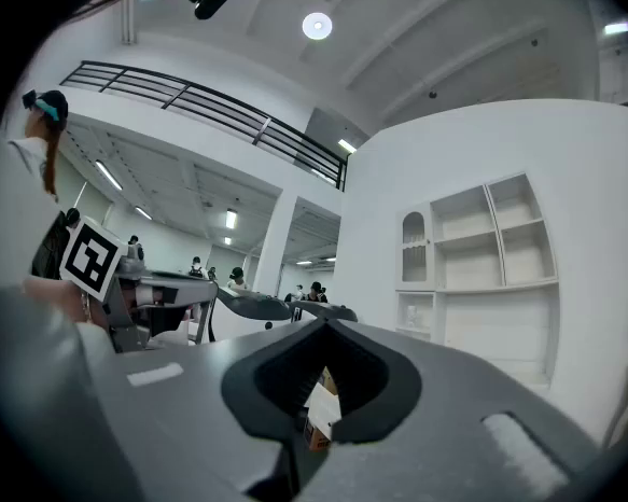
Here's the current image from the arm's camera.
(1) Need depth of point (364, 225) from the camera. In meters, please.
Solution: About 1.831 meters.
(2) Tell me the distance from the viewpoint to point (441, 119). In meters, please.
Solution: The camera is 1.121 meters from point (441, 119).
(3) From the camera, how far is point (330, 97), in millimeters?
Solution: Approximately 2613 millimeters.
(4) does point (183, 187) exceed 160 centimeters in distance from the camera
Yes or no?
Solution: yes
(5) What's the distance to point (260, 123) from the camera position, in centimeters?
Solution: Point (260, 123) sits about 194.8 centimeters away.
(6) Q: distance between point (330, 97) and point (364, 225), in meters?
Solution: They're about 3.060 meters apart.
